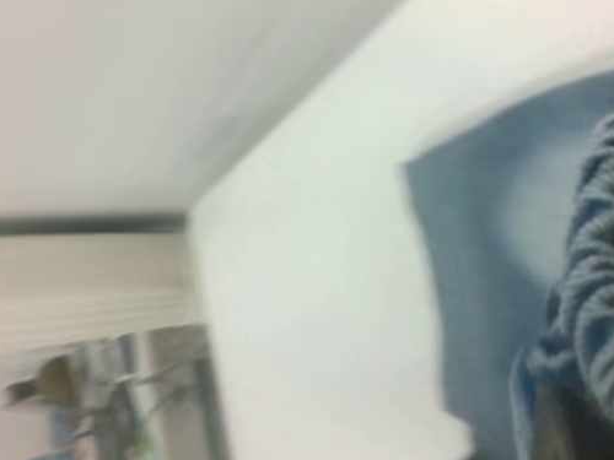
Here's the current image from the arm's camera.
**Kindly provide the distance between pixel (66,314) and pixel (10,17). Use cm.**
My estimate is 55.6 centimeters.

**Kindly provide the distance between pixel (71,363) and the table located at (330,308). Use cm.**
My estimate is 235.2 centimeters.

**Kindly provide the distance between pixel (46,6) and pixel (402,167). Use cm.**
My estimate is 29.7 centimeters.

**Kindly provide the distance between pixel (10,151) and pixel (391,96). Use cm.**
My estimate is 45.7 centimeters.

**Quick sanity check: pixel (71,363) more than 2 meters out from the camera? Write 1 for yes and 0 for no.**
1

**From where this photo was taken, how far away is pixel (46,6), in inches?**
Maybe 22.7 inches.

